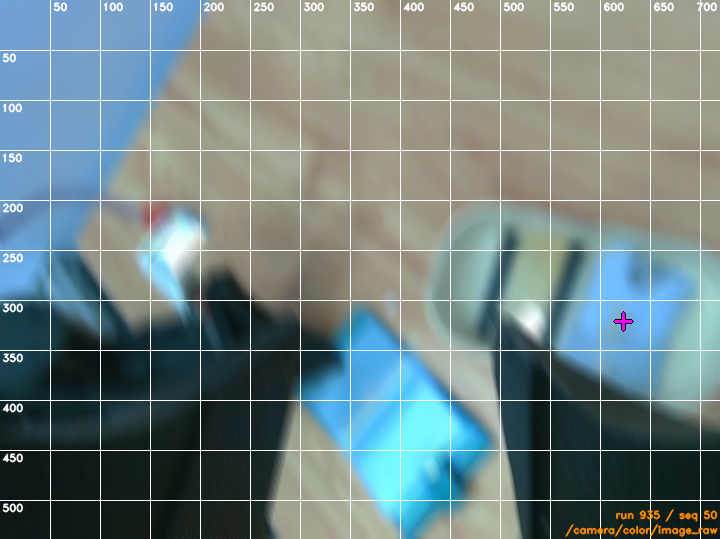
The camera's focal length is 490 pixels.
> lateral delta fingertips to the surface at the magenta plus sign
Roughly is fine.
14 cm right.
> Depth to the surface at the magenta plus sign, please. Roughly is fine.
About 32 cm.
